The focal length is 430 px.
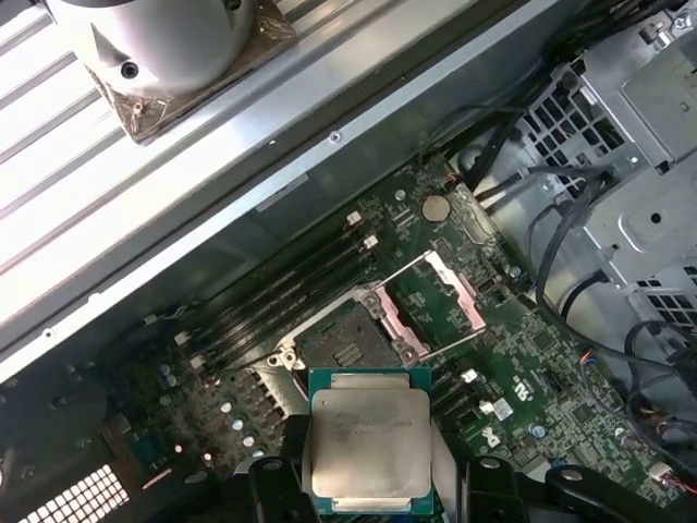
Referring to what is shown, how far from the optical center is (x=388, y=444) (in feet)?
0.505

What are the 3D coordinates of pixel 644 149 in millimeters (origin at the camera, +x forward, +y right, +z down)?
(240, 167, -65)

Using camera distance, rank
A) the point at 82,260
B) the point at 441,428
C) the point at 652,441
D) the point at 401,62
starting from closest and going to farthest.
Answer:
the point at 441,428
the point at 401,62
the point at 652,441
the point at 82,260

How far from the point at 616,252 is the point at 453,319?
116 millimetres

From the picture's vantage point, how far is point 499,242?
31.7 cm

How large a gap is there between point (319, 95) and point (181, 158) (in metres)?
0.123

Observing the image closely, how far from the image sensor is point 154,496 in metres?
0.097

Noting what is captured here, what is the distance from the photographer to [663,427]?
0.979 feet

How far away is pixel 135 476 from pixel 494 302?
0.903 ft

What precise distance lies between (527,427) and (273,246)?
0.222m

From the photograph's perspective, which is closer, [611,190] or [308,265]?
[611,190]

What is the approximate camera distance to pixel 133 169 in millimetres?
350

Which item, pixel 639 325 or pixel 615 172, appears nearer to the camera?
pixel 615 172

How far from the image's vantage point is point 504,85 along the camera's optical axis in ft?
1.009

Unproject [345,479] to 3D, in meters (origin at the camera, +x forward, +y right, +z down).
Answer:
(0.153, 0.000, 0.076)

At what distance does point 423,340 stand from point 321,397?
6.64 inches

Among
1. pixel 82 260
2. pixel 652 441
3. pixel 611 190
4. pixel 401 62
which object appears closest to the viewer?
pixel 401 62

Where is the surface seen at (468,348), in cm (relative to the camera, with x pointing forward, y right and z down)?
(31.2, 8.9, 5.9)

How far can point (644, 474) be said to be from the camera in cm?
30.2

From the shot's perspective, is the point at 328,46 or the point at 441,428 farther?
the point at 328,46

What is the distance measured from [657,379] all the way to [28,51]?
55.3cm

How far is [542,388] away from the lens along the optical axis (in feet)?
1.013

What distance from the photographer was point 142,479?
11.31 inches
